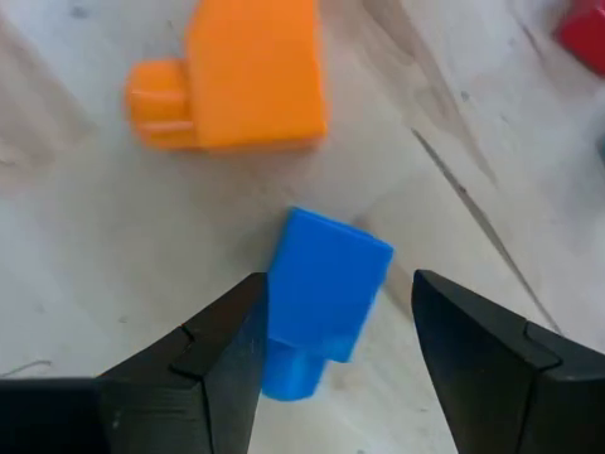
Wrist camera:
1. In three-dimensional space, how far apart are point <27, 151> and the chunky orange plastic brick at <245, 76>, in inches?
around 3.4 in
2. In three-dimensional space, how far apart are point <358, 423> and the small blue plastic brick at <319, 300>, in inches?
around 2.7 in
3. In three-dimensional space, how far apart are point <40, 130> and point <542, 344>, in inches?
around 6.2 in
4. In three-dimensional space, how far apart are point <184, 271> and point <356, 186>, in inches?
around 2.7 in
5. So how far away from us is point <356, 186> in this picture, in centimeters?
around 14.9 cm
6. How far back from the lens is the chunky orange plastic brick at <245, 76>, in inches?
around 4.5 in
